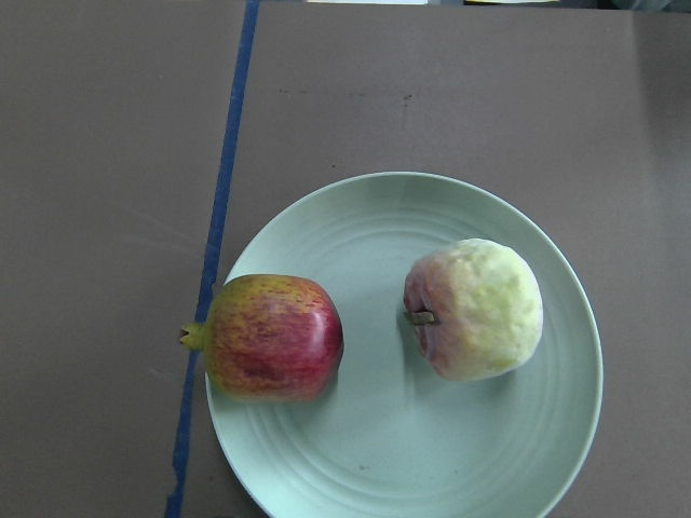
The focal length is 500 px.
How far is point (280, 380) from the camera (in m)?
0.252
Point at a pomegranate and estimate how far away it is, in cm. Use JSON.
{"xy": [274, 337], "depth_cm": 25.1}
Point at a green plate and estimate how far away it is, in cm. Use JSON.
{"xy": [433, 476], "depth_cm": 29.5}
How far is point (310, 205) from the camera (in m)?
0.318
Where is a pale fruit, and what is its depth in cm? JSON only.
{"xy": [479, 309], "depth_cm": 25.1}
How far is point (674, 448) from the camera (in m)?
0.299
